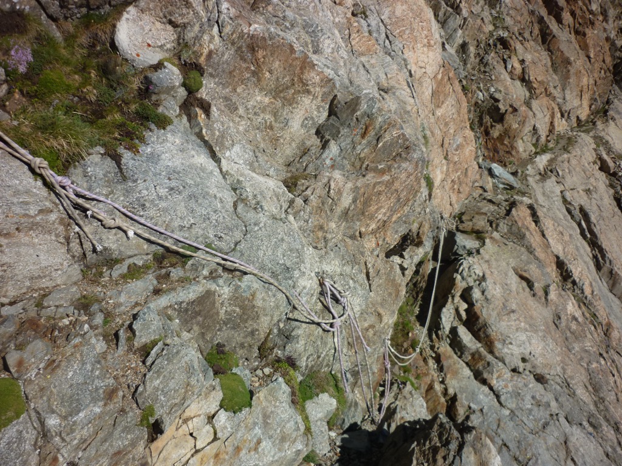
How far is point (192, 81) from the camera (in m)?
2.312
